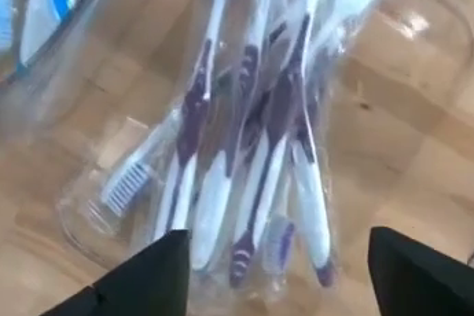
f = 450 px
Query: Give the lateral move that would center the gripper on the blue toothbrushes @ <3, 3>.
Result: 4.6 inches to the left
